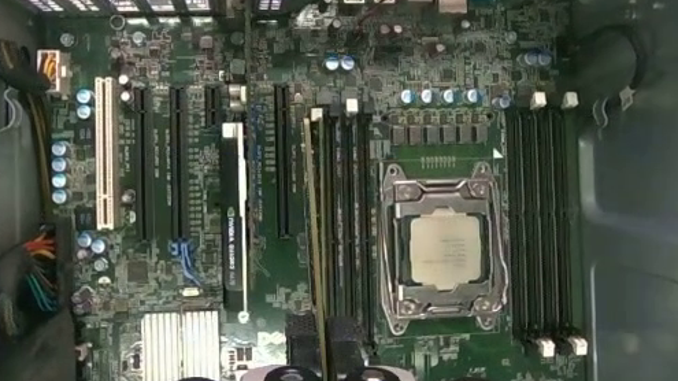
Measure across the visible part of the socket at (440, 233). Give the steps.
Actual size ~ 8.2 cm
Opposite edges: (438, 180), (445, 317)
Size in pixels = sqrt((445 - 438)**2 + (317 - 180)**2) = 137 px
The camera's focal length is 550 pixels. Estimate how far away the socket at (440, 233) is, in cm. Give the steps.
Depth = focal length * actual size / size in pixels = 550 * 8.2 / 137 = 32.9 cm
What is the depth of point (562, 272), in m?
0.334
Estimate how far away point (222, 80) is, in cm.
32.5
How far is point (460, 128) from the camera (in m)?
0.330
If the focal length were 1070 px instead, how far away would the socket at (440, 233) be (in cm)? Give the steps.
Depth = focal length * actual size / size in pixels = 1070 * 8.2 / 137 = 64.0 cm
